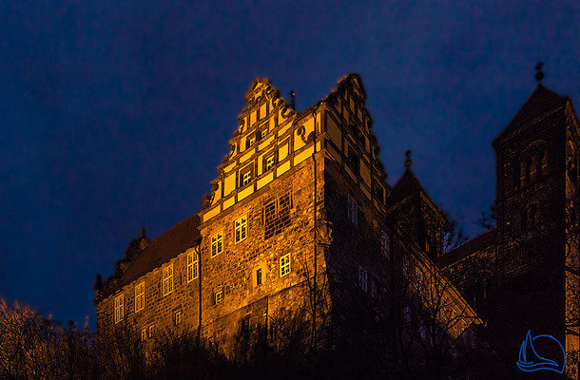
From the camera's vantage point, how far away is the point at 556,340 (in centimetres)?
4416

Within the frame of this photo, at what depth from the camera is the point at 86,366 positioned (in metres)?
29.5

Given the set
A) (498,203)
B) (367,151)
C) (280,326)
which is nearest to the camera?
(280,326)

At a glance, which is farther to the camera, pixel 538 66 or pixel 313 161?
pixel 538 66

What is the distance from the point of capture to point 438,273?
30.8 m

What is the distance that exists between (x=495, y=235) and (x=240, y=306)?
1394 inches

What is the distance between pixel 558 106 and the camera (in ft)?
200

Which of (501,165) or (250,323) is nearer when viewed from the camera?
(250,323)

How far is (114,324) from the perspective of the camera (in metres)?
42.3

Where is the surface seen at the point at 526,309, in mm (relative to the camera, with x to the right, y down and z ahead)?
(15819, 7989, 53375)

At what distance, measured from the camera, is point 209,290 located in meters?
35.3

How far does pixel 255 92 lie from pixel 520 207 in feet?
105

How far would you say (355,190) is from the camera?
33875mm

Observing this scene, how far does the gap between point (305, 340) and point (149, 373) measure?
5.75 m

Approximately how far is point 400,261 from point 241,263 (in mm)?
7447

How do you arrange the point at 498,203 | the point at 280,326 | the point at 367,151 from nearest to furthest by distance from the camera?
1. the point at 280,326
2. the point at 367,151
3. the point at 498,203

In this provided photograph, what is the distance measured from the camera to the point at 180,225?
147 feet

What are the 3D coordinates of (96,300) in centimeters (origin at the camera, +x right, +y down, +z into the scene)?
(-1088, 623, 4481)

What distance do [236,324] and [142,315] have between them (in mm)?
8762

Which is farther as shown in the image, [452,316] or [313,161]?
[452,316]

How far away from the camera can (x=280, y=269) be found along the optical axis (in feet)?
105

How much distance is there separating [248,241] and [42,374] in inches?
388

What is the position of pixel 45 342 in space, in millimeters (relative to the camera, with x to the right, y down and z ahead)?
(-9266, 5776, 30172)
